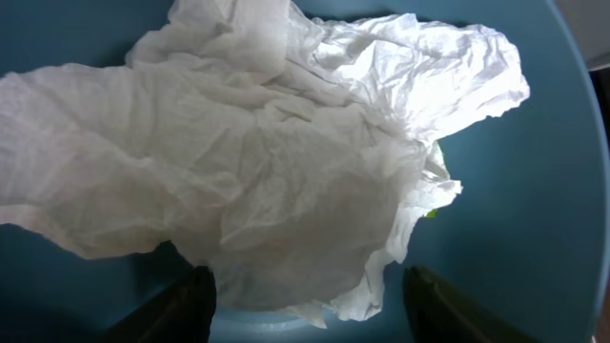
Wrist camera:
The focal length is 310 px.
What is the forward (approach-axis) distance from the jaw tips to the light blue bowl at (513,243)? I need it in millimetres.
20mm from the fingertips.
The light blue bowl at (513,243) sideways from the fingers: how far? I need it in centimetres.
It's 7.7cm right.
